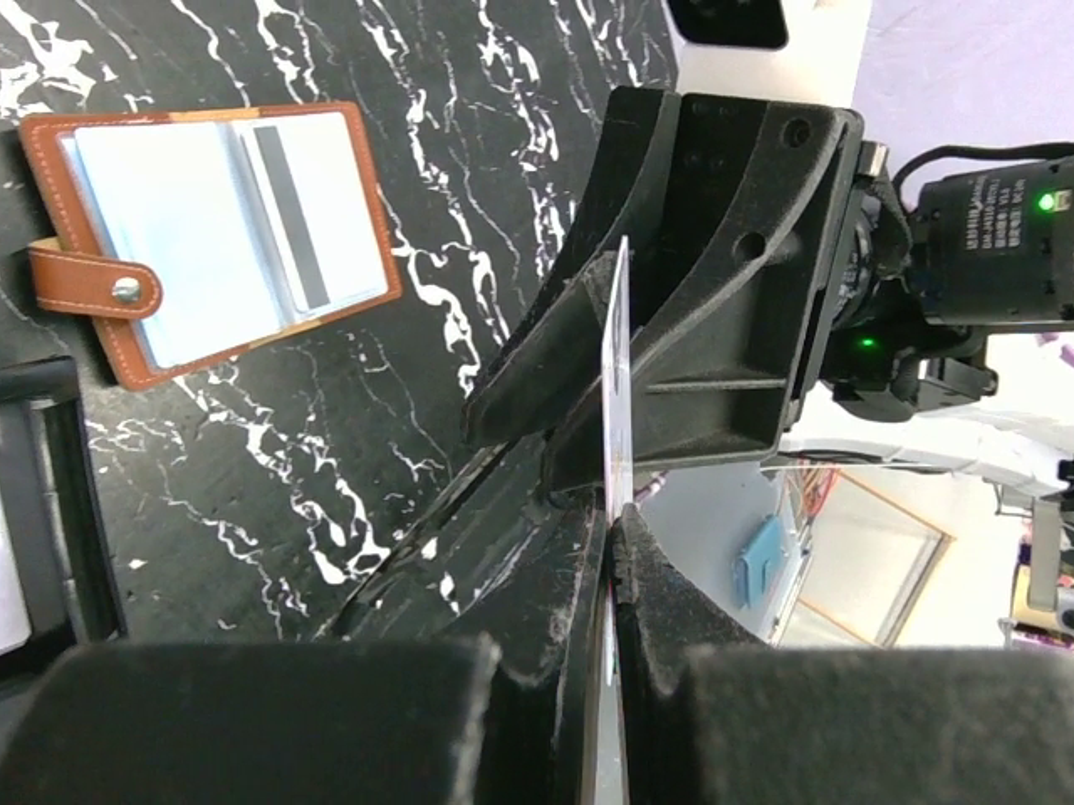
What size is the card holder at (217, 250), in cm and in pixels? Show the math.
True size ≈ 16.6 cm
Opposite edges: (31, 255), (386, 231)
Apparent size = √((386 − 31)² + (255 − 231)²) = 356 px
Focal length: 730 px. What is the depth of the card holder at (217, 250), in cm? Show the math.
Depth = focal length × true size ÷ apparent size = 730 × 16.6 ÷ 356 = 34.0 cm
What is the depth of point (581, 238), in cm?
21.9
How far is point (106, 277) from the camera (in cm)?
26.4
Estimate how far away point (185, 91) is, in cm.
31.0
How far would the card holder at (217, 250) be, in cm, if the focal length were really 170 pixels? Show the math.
Depth = focal length × true size ÷ apparent size = 170 × 16.6 ÷ 356 = 7.9 cm
